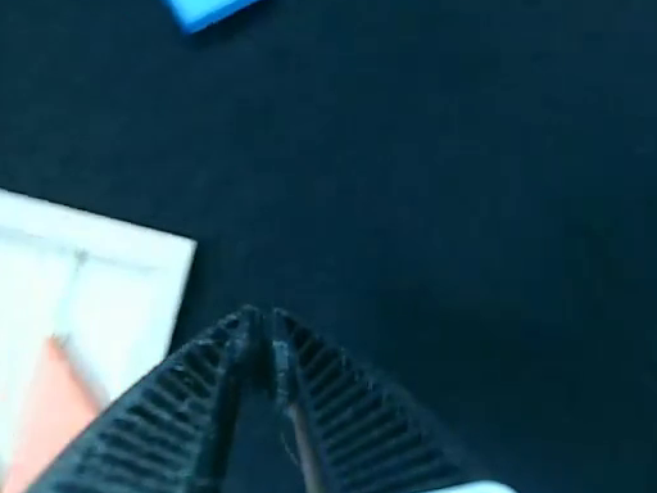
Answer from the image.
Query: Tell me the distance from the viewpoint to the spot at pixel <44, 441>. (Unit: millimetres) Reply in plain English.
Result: Around 171 mm.
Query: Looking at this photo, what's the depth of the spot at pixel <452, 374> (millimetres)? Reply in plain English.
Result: 195 mm, roughly.
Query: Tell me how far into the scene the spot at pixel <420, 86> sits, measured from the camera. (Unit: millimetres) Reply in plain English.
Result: Maybe 209 mm.
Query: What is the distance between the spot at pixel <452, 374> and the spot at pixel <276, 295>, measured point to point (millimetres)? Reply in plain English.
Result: About 64 mm.
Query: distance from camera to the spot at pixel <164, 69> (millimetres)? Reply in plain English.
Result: Around 196 mm.
